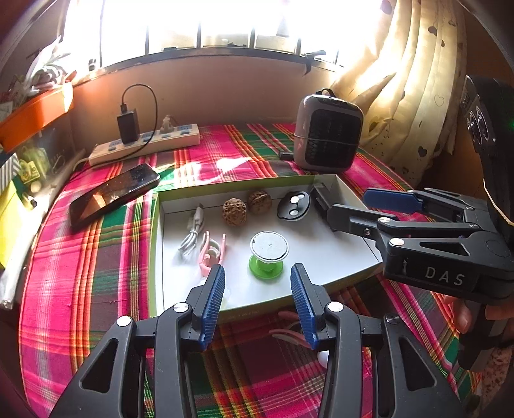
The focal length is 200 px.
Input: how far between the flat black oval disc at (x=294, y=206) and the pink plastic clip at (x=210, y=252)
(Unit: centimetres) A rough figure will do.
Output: 11
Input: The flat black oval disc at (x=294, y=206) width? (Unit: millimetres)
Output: 38
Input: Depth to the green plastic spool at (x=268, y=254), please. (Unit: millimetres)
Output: 161
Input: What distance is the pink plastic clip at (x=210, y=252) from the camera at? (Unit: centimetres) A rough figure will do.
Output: 18
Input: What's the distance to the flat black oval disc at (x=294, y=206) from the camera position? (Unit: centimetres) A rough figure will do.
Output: 23
